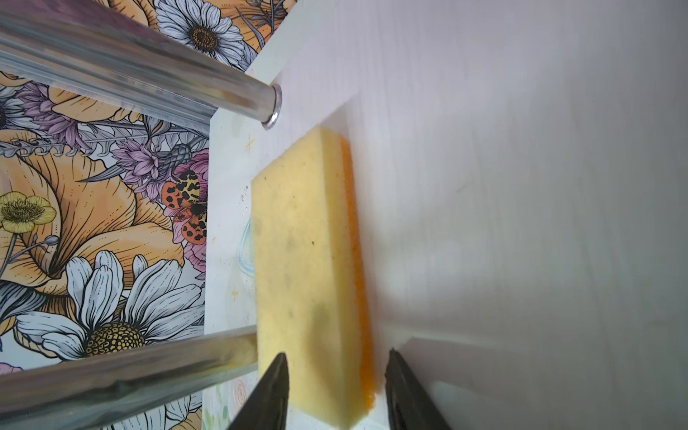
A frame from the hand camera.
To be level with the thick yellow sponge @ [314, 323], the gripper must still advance 1.1 cm.
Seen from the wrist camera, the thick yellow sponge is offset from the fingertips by 1.1 cm left.
